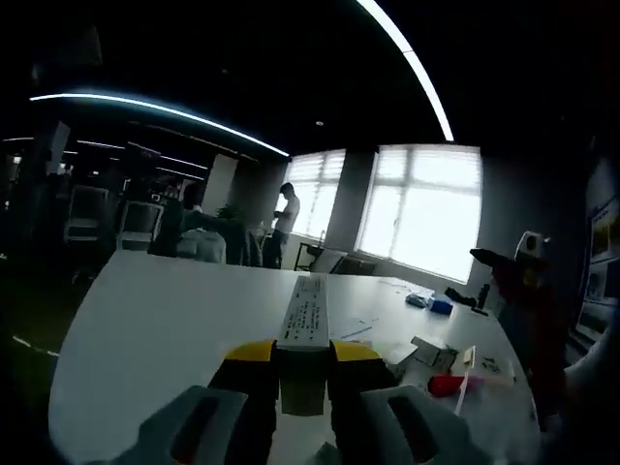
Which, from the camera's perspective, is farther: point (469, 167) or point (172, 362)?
point (469, 167)

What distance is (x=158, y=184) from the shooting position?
4368mm

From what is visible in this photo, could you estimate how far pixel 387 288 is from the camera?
51.66 inches

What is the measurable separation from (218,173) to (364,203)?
14.591 feet

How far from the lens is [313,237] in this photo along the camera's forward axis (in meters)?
3.902

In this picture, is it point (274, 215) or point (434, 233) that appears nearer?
point (434, 233)

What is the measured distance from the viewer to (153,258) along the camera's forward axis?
62.0 centimetres

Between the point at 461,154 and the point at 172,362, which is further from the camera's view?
the point at 461,154

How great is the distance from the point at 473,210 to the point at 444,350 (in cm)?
245.1

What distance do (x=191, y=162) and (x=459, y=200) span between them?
244.27 inches

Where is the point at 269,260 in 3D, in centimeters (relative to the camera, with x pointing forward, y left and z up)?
(331.7, 59.8, -20.2)

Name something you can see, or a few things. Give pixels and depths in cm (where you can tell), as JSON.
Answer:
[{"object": "desk", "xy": [165, 310], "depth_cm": 34.0}, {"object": "white medicine box", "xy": [303, 316]}]

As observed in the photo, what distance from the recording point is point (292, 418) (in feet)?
0.623

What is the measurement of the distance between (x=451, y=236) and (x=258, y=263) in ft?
7.557

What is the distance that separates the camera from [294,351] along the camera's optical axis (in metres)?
0.097

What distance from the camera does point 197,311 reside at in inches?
15.54

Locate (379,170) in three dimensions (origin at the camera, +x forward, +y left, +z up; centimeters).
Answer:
(305.1, -119.0, 127.1)

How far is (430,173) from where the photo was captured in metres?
2.383
